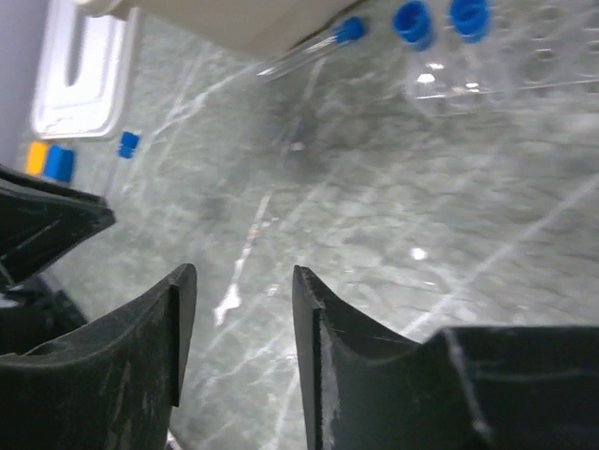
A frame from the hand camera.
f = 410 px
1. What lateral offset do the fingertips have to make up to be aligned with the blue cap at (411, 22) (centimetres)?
Right: 6.4 centimetres.
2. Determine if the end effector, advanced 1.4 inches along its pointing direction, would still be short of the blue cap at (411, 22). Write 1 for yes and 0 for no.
1
